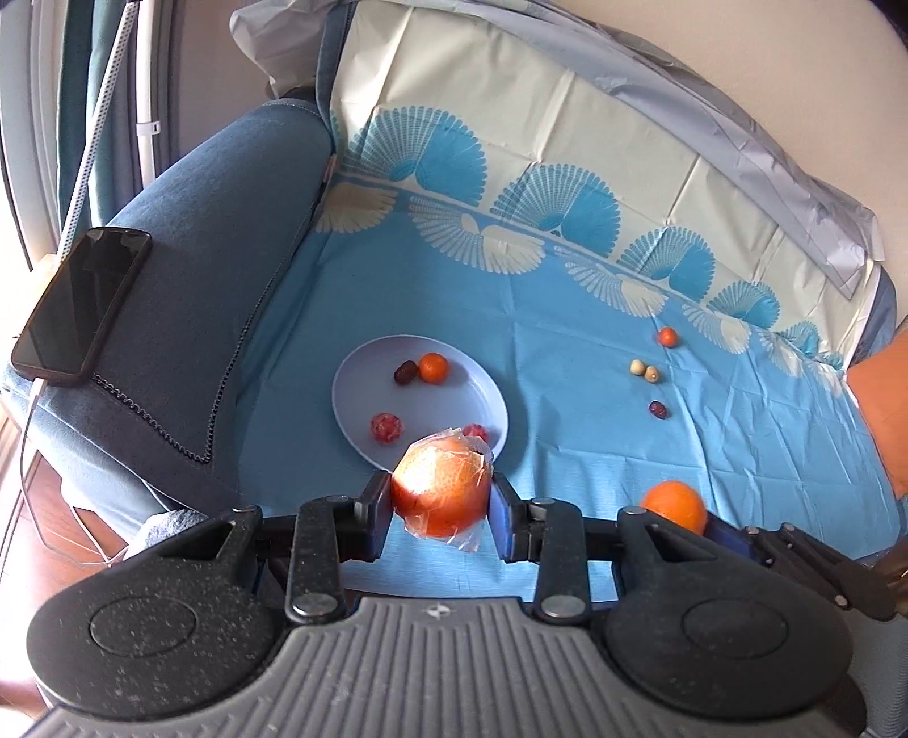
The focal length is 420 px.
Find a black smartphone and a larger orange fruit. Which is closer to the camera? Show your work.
Black smartphone: at (83, 313), depth ≈ 22.3 cm
Larger orange fruit: at (442, 480), depth ≈ 12.8 cm
Compare the depths: 12.8 < 22.3
Closer to the camera: larger orange fruit
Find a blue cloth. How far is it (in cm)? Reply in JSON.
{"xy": [773, 447], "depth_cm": 62.6}
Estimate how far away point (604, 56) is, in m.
0.528
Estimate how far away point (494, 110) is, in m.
0.623
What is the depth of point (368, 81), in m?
0.578
